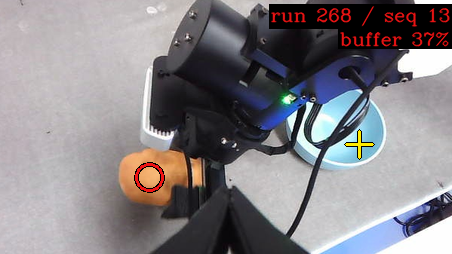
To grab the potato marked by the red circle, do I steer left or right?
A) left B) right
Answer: A
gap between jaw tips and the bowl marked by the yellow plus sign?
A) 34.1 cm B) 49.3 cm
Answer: A
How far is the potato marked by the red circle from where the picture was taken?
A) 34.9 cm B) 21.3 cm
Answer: A
